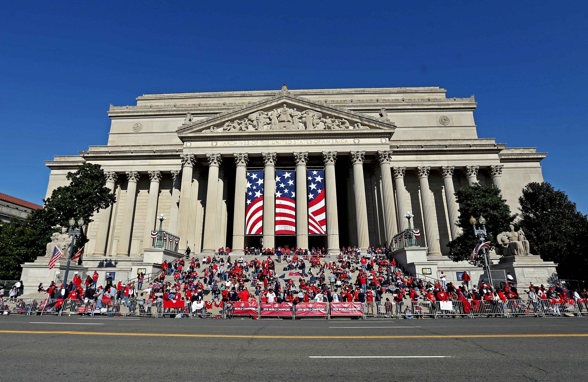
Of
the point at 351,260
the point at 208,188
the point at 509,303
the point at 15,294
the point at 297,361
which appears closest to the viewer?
the point at 297,361

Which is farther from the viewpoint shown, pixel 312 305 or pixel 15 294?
pixel 15 294

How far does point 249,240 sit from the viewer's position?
4109 cm

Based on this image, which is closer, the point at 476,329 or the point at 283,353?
the point at 283,353

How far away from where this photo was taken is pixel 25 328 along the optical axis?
10930 millimetres

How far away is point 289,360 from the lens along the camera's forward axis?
6.69 meters

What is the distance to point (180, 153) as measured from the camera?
41.9 meters

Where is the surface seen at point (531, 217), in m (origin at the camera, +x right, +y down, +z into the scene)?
(21.75, 2.45, 31.42)

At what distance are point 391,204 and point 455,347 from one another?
28.1 m

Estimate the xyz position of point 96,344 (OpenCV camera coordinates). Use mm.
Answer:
(-4780, 3708, 8273)

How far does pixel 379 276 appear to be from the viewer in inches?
976

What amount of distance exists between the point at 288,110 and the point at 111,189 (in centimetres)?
2340

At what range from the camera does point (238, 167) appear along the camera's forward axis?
120ft

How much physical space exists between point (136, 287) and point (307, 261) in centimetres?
1335

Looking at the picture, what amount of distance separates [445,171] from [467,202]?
11.9 meters

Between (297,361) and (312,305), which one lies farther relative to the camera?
(312,305)

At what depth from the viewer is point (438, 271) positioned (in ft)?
90.3

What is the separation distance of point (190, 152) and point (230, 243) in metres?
13.0

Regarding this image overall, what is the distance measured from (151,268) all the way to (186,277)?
373 cm

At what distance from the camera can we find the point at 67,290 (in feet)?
63.3

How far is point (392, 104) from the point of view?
5325 cm

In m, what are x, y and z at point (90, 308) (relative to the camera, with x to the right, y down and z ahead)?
(-10.50, 6.05, 17.67)

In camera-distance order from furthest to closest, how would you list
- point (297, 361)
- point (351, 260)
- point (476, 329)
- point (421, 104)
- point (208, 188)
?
point (421, 104), point (208, 188), point (351, 260), point (476, 329), point (297, 361)
